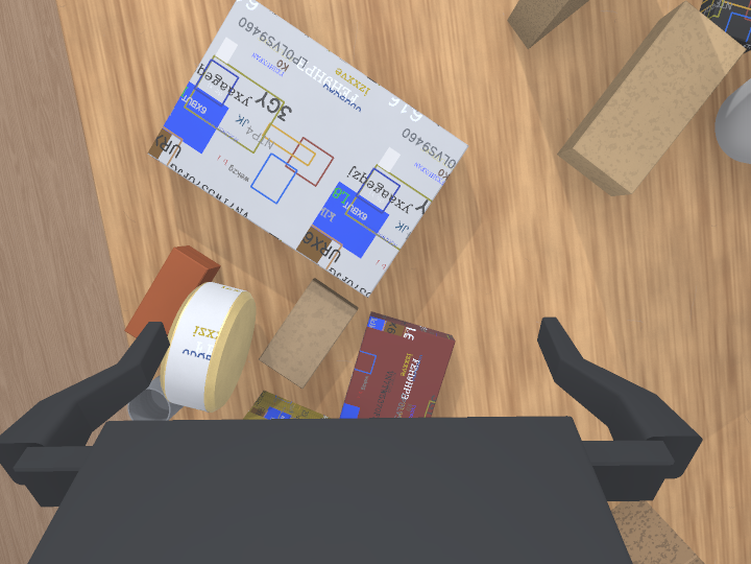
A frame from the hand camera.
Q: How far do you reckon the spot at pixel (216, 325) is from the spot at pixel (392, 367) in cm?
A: 13.0
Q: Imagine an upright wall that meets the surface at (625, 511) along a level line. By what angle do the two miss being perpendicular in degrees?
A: 90
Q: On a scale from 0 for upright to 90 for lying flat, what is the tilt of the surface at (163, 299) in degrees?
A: 90
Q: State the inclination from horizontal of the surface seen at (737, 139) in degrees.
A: 77
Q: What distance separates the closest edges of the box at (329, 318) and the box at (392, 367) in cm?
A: 1.0
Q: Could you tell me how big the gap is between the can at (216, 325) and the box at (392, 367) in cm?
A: 8.1
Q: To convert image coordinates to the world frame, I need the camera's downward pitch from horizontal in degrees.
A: 83
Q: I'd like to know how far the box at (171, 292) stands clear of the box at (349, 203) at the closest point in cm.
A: 4.6
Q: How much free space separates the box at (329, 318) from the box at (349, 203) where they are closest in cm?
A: 1.4
